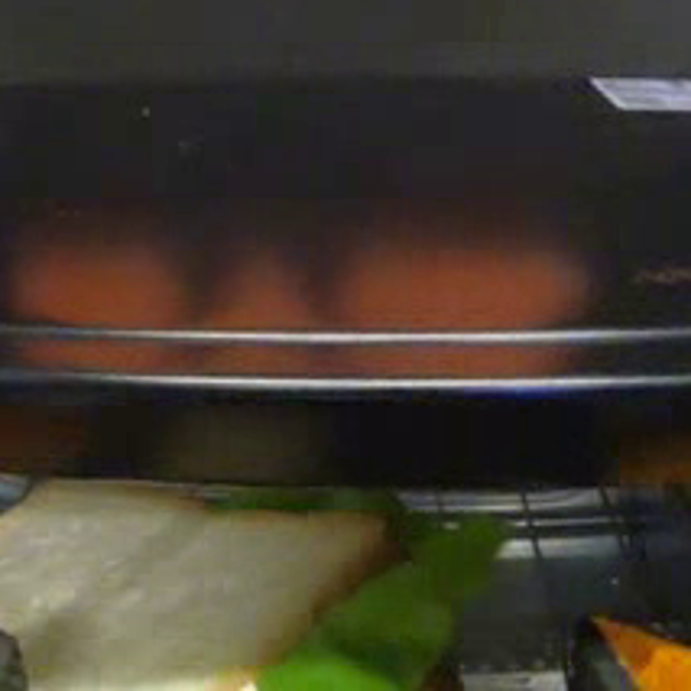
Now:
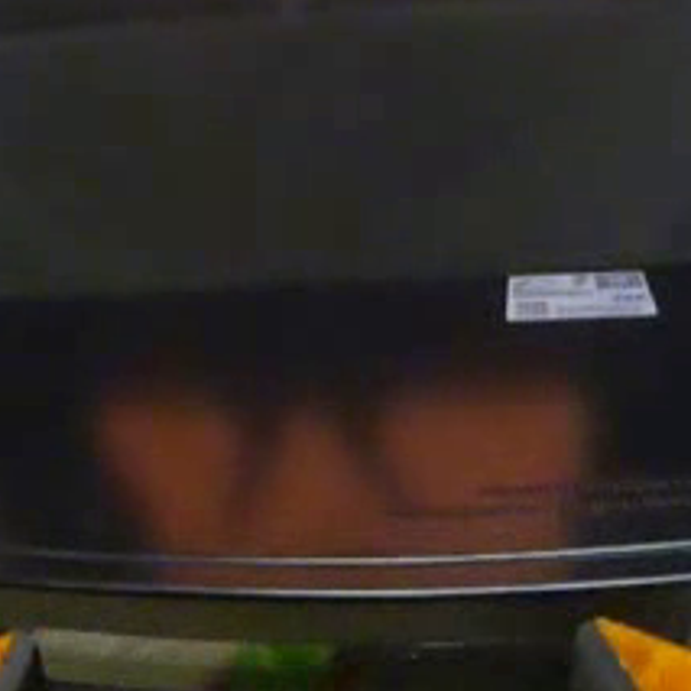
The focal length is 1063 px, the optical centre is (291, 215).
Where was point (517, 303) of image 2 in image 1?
[617, 96]
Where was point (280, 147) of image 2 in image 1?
out of view
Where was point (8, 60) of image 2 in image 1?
out of view
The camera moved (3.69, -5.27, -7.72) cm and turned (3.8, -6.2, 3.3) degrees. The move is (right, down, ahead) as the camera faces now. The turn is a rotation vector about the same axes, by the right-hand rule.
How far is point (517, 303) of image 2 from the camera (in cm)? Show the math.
In image 1: (617, 96)
Lens distortion: too large to triangulate
Depth by eye: about 32.7 cm
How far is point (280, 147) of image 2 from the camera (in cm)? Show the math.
In image 1: out of view, so can't triangulate
Depth by eye: about 63.5 cm
